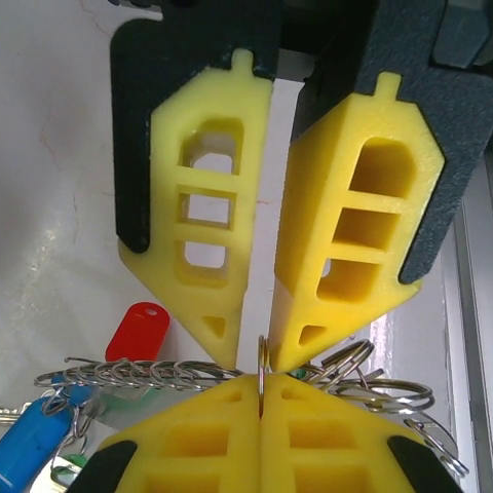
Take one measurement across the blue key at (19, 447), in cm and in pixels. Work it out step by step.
Actual size: about 2.1 cm
Edges: (4, 435), (42, 466)
Size in pixels = sqrt((42 - 4)^2 + (466 - 435)^2) = 49 px
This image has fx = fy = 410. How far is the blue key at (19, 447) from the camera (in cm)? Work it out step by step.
Distance = focal length * actual size / size in pixels = 410 * 2.1 / 49 = 17.6 cm
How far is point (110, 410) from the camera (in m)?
0.18
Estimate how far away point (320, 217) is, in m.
0.07
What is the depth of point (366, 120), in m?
0.07
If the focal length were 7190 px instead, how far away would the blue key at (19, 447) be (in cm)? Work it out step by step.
Distance = focal length * actual size / size in pixels = 7190 * 2.1 / 49 = 308.1 cm
